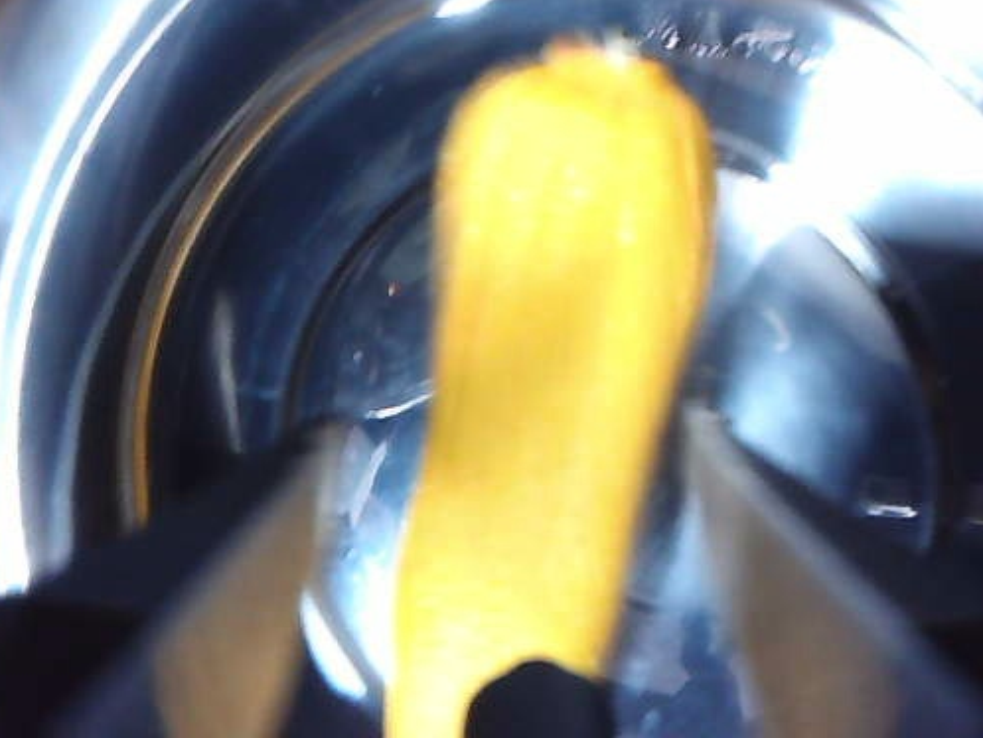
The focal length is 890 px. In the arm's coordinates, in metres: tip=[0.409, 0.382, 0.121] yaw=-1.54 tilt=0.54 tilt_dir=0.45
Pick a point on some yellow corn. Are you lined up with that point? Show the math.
Yellow corn: at (561, 364)
Going straight down, the gripper lands at: (535, 474)
Gap right in the image ≈ 0.003 m
Gap up in the image ≈ 0.016 m
Image right, in the arm's axes = (cos(yaw), sin(yaw)) = (cos(-1.54), sin(-1.54)) = (0.031, -1.000)
Image up, in the arm's axes = (-sin(yaw), cos(yaw)) = (1.000, 0.031)
Move = gap right · image right + gap up · image up = 0.003 · (0.031, -1.000) + 0.016 · (1.000, 0.031) = (0.016, -0.003) m
Target = tip + move = (0.409, 0.382) + (0.016, -0.003) = (0.425, 0.379) m
Distance to move = √(0.016² + (-0.003)²) = 0.016 m
Lined up (within 0.02 m)? 0.016 < 0.02, so yes
